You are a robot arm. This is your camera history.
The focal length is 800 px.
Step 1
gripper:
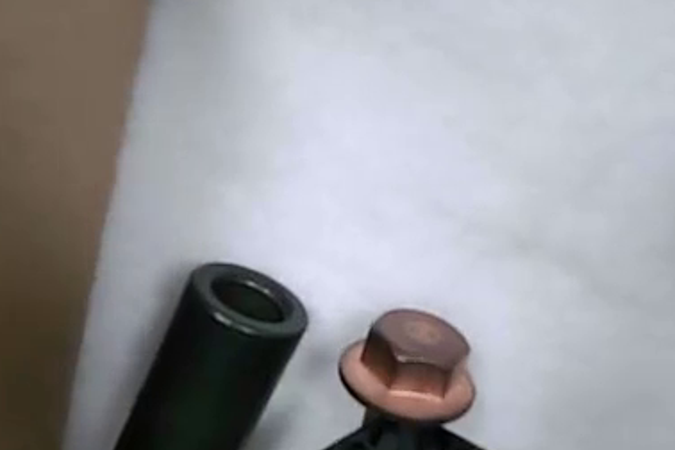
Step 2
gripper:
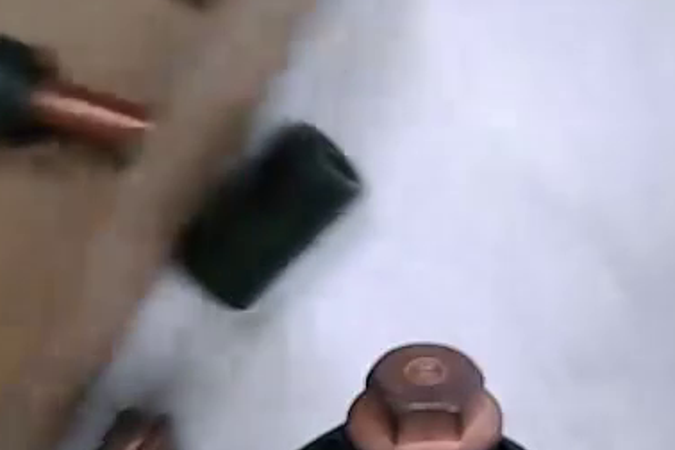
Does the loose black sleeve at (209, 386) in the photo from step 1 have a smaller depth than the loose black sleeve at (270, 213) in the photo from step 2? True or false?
true
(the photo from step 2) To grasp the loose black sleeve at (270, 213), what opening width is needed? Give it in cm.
2.2
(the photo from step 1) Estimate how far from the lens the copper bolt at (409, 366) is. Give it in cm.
11.4
